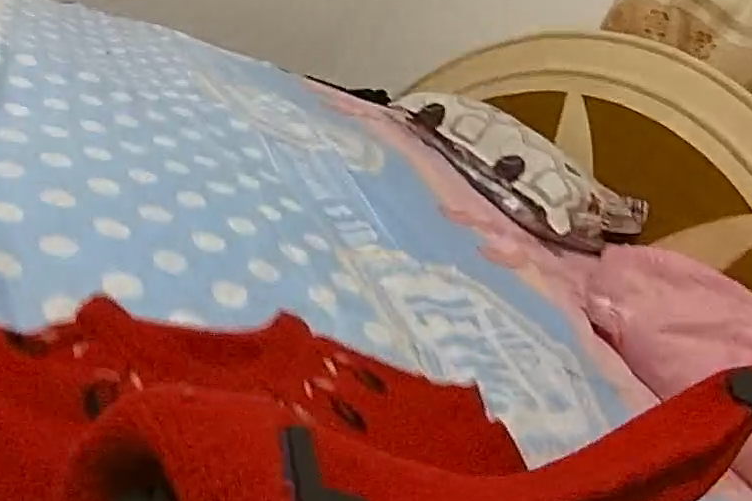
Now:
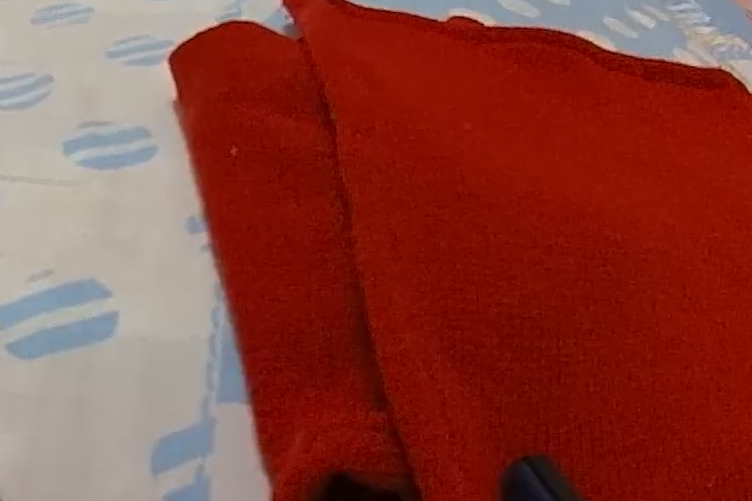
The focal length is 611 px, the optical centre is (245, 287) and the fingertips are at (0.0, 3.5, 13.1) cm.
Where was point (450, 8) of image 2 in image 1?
[103, 274]
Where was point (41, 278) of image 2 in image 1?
out of view
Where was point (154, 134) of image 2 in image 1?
out of view
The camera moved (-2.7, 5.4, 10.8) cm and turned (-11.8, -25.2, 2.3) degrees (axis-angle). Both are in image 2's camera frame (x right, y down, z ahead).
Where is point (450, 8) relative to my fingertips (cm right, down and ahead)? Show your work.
Match in image 1: (103, 274)
Lens distortion: too large to triangulate
Depth by eye ≈ 28.8 cm
Right of the camera ≈ 10.9 cm
Down from the camera ≈ -14.9 cm
Offset = (right, down, depth) − fingertips = (10.9, -14.9, 28.8) − (0.0, 3.5, 13.1) = (10.9, -18.4, 15.7) cm
Between the fingers? no
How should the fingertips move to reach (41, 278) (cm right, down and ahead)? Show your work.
Match in image 1: out of view, so can't triangulate
Depth by eye ≈ 14.1 cm
Right of the camera ≈ -4.9 cm
Down from the camera ≈ -0.2 cm
Offset = (right, down, depth) − fingertips = (-4.9, -0.2, 14.1) − (0.0, 3.5, 13.1) = (-4.9, -3.7, 1.0) cm
Between the fingers? no
